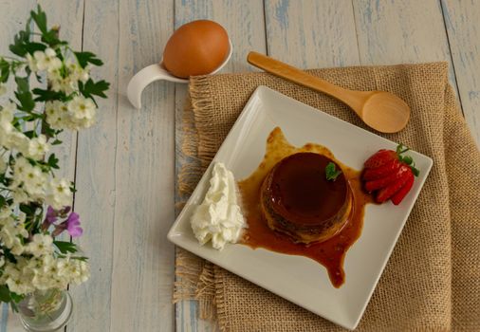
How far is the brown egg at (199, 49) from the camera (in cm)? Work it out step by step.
Edge pixels: (163, 49), (229, 49)
Physical size ≈ 5.2 cm
Size in the image = 229 - 163 = 66 px
Focal length ≈ 1310 px
Depth = focal length · physical size / size in the image = 1310 · 5.2 / 66 = 103.2 cm
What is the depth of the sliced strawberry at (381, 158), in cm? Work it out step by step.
Edge pixels: (363, 165), (397, 154)
Physical size ≈ 2.8 cm
Size in the image = √((397 - 363)² + (165 - 154)²) = 36 px
Depth = focal length · physical size / size in the image = 1310 · 2.8 / 36 = 101.9 cm
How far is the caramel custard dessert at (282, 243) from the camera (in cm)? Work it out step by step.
Edge pixels: (237, 182), (358, 237)
Physical size ≈ 10.1 cm
Size in the image = √((358 - 237)² + (237 - 182)²) = 133 px
Depth = focal length · physical size / size in the image = 1310 · 10.1 / 133 = 99.5 cm
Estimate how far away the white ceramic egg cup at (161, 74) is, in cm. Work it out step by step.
Edge pixels: (126, 95), (231, 46)
Physical size ≈ 9.3 cm
Size in the image = √((231 - 126)² + (95 - 46)²) = 116 px
Depth = focal length · physical size / size in the image = 1310 · 9.3 / 116 = 105.0 cm
